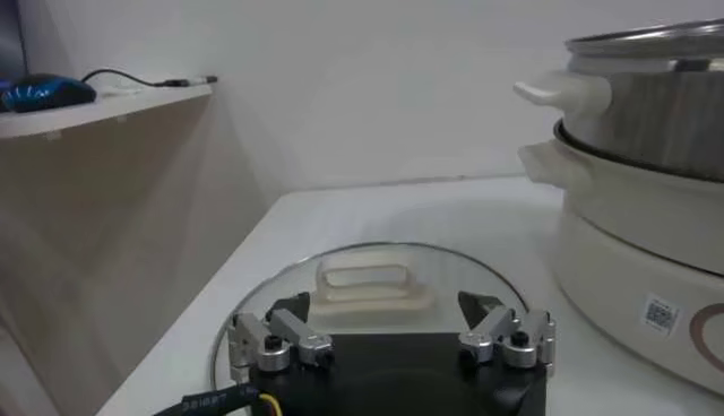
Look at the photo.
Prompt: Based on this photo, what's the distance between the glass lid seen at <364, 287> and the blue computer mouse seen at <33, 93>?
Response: around 424 mm

